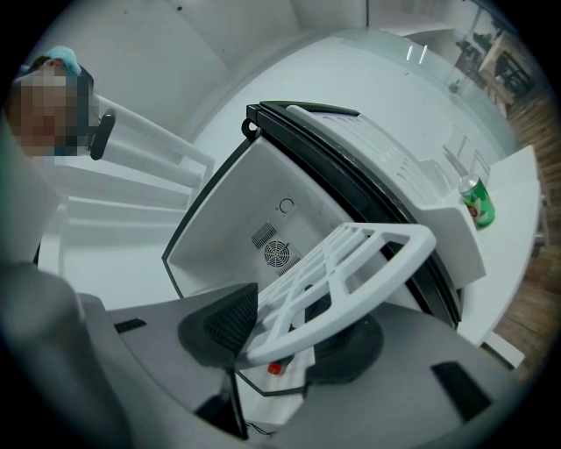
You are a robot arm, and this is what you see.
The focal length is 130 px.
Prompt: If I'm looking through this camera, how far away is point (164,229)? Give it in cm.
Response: About 76.9 cm.

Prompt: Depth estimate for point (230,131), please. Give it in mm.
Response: About 941 mm.

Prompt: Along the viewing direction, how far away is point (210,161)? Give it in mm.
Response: About 971 mm.

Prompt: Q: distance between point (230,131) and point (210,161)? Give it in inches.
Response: About 12.2 in.

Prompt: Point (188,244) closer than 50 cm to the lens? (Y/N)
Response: Y.

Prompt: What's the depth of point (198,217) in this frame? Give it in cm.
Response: About 24.9 cm.

